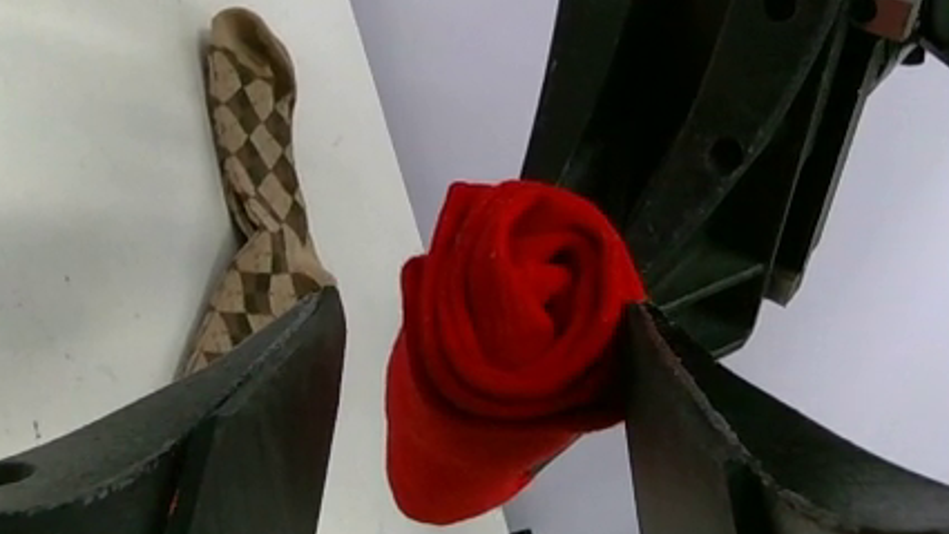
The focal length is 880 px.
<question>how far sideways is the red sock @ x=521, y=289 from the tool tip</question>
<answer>right by 0.3 inches</answer>
